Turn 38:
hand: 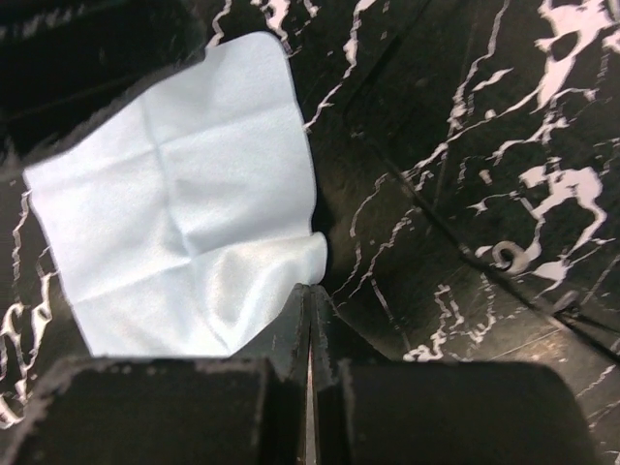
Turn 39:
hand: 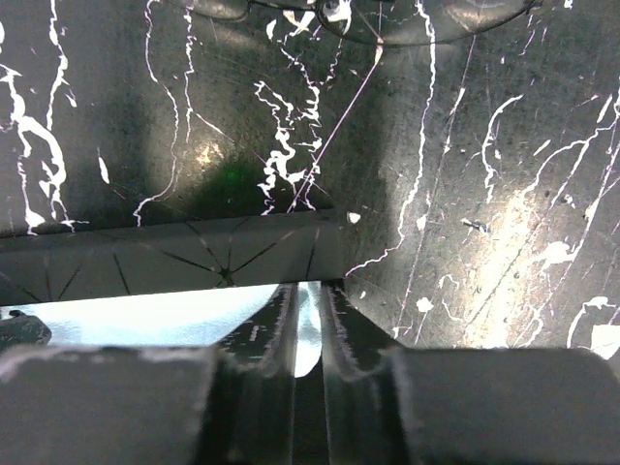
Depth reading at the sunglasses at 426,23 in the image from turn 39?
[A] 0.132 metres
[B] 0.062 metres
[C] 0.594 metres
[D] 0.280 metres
[A] 0.132 metres

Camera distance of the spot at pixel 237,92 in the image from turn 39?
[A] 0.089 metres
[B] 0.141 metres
[B] 0.141 metres

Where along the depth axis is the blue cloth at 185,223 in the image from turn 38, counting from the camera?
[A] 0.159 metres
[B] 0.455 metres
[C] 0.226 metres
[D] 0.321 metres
[A] 0.159 metres

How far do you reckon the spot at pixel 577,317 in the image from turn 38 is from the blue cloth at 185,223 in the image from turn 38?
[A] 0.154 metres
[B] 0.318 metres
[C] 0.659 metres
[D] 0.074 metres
[A] 0.154 metres

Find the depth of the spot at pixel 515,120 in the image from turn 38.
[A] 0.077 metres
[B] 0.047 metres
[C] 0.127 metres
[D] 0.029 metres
[C] 0.127 metres

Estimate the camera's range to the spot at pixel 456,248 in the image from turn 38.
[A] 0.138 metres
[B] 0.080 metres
[A] 0.138 metres

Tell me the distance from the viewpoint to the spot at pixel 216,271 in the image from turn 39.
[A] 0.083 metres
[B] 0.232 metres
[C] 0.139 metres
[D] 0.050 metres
[C] 0.139 metres

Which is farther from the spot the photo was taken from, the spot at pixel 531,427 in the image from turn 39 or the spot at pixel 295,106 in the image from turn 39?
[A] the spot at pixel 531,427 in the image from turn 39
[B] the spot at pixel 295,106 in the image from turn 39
[B] the spot at pixel 295,106 in the image from turn 39

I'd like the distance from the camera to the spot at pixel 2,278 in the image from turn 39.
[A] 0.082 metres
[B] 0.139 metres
[B] 0.139 metres

